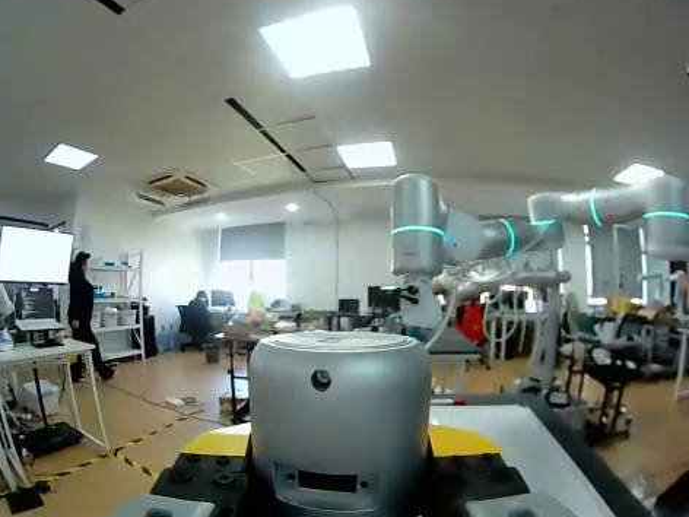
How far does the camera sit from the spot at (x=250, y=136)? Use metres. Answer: Relative to the camera, the spot at (x=250, y=136) sits at a depth of 2.90 metres.
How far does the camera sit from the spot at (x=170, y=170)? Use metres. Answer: Relative to the camera, the spot at (x=170, y=170) sits at a depth of 3.39 metres.
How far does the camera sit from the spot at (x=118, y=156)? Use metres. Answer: Relative to the camera, the spot at (x=118, y=156) sits at a depth of 2.74 metres.
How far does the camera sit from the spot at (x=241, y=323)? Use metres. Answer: Relative to the camera, the spot at (x=241, y=323) sits at a depth of 2.27 metres.
